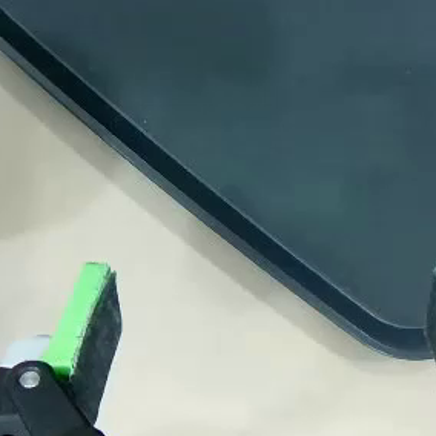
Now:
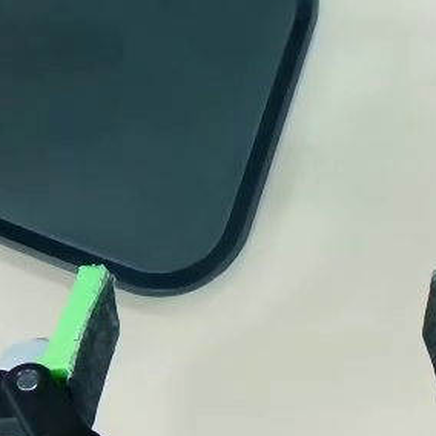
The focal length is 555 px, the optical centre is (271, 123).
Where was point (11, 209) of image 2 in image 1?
[230, 185]
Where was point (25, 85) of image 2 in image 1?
[296, 32]
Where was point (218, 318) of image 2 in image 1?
[423, 386]
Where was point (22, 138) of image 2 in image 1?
[273, 99]
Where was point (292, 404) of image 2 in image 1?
out of view
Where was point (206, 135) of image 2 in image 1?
out of view
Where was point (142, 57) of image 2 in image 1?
out of view
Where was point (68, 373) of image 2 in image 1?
on the gripper
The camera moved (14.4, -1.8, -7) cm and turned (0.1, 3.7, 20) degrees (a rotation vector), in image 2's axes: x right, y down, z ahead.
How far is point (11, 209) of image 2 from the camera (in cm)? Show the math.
Match in image 1: (230, 185)
Lens distortion: too large to triangulate
Depth ≈ 33.0 cm
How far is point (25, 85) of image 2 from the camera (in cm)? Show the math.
Match in image 1: (296, 32)
Lens distortion: too large to triangulate
Depth ≈ 34.7 cm
